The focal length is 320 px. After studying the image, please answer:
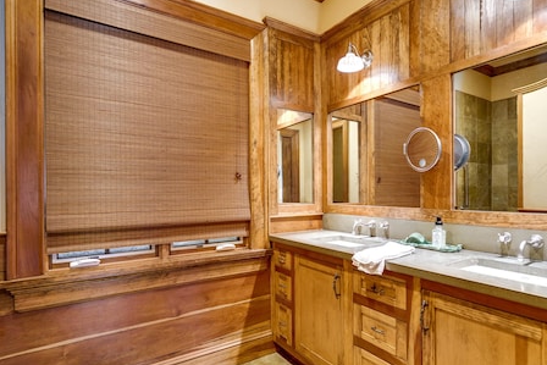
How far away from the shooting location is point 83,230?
199cm

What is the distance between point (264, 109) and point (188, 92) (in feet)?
1.88

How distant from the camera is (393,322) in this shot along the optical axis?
4.79 feet

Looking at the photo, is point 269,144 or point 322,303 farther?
point 269,144

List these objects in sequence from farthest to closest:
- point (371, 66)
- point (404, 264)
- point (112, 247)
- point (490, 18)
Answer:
point (371, 66), point (112, 247), point (490, 18), point (404, 264)

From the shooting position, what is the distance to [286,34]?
2.76 m

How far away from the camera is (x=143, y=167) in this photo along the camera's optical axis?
2.15 m

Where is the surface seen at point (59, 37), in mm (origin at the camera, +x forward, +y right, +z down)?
(1983, -1155, -790)

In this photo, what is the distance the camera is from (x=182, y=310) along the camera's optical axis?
226 cm

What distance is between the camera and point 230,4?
2516 millimetres

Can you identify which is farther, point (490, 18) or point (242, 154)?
point (242, 154)

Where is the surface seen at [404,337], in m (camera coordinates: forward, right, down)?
(1.40, 0.62, 0.72)

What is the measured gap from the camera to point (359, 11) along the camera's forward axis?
248cm

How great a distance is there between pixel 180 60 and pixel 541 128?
220 cm

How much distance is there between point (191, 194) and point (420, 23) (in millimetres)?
1893

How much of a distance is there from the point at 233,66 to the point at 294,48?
2.08ft

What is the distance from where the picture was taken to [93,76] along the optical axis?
6.71 ft

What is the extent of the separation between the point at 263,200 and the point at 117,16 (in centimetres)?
148

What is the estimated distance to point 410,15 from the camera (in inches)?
83.5

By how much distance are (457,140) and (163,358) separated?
91.9 inches

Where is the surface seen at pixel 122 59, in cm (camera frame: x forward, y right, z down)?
(213, -89, -74)

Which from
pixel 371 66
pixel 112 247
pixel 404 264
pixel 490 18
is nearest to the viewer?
pixel 404 264
